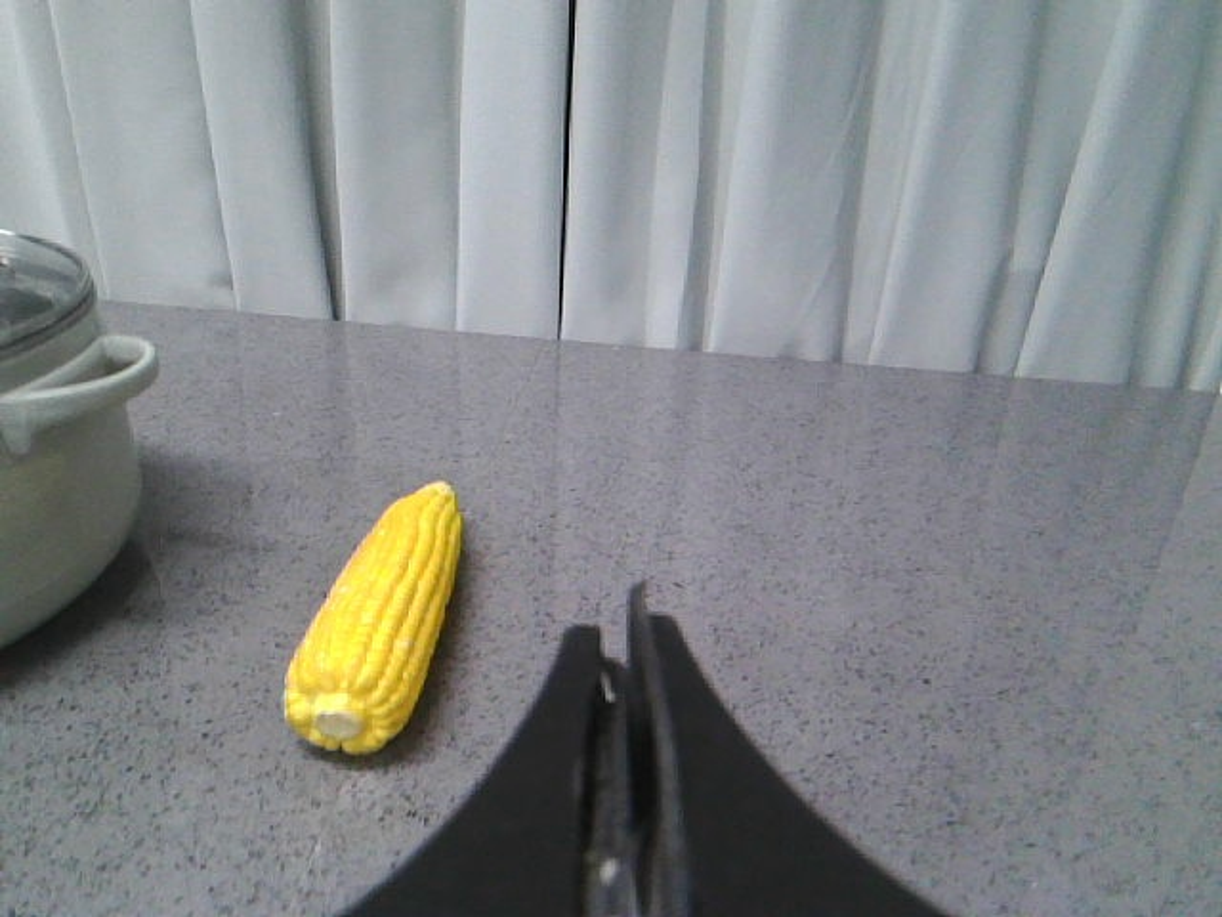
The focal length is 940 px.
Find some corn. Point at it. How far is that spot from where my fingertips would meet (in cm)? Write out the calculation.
Where the fingertips would meet: pixel (629, 694), depth ≈ 11.7 cm
Corn: pixel (379, 612), depth ≈ 37.5 cm
Ahead = object depth - fingertip depth = 37.5 - 11.7 = 25.8 cm
Right of the fingertips ≈ -9.3 cm
Down from the fingertips ≈ 3.8 cm
Total distance = √(ahead² + right² + down²) = √(25.8² + (-9.3)² + 3.8²) = 27.7 cm
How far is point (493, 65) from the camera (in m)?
0.726
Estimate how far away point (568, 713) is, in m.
0.090
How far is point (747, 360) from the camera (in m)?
0.806
